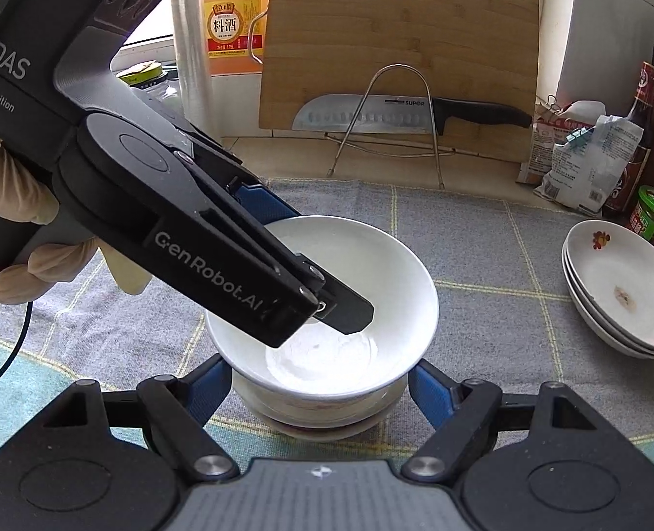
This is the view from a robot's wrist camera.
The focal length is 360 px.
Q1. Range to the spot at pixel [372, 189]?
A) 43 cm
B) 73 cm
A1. A)

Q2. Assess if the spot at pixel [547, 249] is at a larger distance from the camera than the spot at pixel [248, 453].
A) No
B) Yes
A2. B)

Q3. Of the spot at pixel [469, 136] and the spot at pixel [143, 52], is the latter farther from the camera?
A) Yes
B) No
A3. A)

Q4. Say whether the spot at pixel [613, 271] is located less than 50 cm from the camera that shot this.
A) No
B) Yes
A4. B)

